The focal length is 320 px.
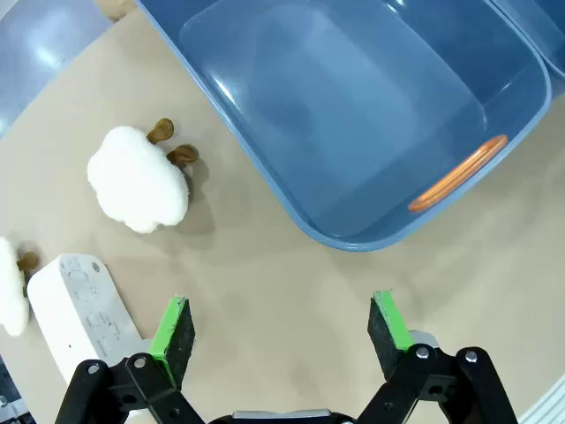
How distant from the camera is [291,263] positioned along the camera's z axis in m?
0.243

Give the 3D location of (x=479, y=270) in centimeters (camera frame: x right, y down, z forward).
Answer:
(16.3, 4.5, 22.7)

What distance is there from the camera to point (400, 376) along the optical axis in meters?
0.084

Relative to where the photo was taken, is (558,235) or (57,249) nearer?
(558,235)

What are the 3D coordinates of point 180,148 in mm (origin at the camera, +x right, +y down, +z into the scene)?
(-82, -55, 246)

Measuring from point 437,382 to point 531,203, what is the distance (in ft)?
0.760

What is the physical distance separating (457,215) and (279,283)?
6.08 inches

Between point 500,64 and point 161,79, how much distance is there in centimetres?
29.5

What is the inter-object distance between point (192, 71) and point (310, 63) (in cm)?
12.8

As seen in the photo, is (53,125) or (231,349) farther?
(53,125)

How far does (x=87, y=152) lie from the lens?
0.274m

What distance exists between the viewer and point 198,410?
0.238 m

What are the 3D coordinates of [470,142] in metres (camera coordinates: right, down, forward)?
(0.159, -0.063, 0.234)

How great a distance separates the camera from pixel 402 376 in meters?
0.084

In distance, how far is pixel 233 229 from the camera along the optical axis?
25.1 cm

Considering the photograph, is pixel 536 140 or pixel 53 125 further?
pixel 53 125

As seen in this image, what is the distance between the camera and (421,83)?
24.4cm

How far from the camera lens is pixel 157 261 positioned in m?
0.255

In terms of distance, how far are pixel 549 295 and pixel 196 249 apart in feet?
1.058

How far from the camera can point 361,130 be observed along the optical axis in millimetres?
245

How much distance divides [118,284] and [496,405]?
28.2 centimetres

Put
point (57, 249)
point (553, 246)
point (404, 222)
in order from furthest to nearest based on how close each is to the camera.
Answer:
point (57, 249)
point (553, 246)
point (404, 222)

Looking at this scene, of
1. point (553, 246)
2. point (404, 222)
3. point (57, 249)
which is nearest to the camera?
point (404, 222)
